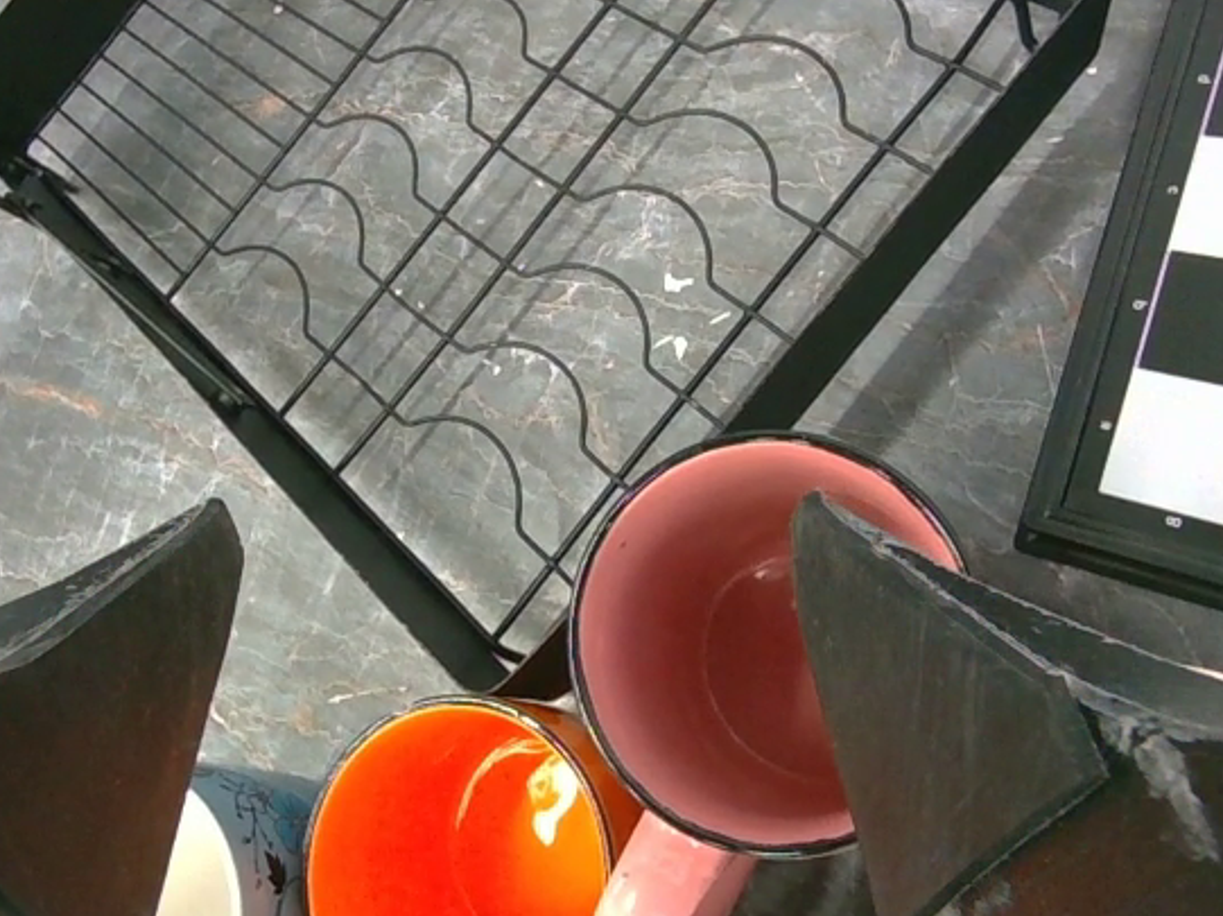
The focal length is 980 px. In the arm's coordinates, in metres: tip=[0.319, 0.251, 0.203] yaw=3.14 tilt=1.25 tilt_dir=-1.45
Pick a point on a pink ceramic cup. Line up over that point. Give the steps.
Pink ceramic cup: pixel (670, 679)
Going straight down, the gripper lands at: (726, 642)
Error right in the image ≈ -0.008 m
Error up in the image ≈ -0.014 m
Image right, in the arm's axes = (cos(yaw), sin(yaw)) = (cos(3.14), sin(3.14)) = (-1.000, 0.002)
Image up, in the arm's axes = (-sin(yaw), cos(yaw)) = (-0.002, -1.000)
Move = error right × image right + error up × image up = -0.008 × (-1.000, 0.002) + (-0.014) × (-0.002, -1.000) = (0.008, 0.014) m
Goal = tip + move = (0.319, 0.251) + (0.008, 0.014) = (0.327, 0.265) m
Distance to move = √(0.008² + 0.014²) = 0.016 m
Already lined up (within 0.02 m)? 0.016 < 0.02, so yes
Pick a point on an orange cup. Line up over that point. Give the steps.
Orange cup: pixel (475, 815)
Going straight down, the gripper lands at: (726, 642)
Error right in the image ≈ -0.079 m
Error up in the image ≈ -0.050 m
Image right, in the arm's axes = (cos(yaw), sin(yaw)) = (cos(3.14), sin(3.14)) = (-1.000, 0.002)
Image up, in the arm's axes = (-sin(yaw), cos(yaw)) = (-0.002, -1.000)
Move = error right × image right + error up × image up = -0.079 × (-1.000, 0.002) + (-0.050) × (-0.002, -1.000) = (0.079, 0.050) m
Goal = tip + move = (0.319, 0.251) + (0.079, 0.050) = (0.398, 0.301) m
Distance to move = √(0.079² + 0.050²) = 0.093 m
Already lined up (within 0.02 m)? 0.093 ≥ 0.02, so no
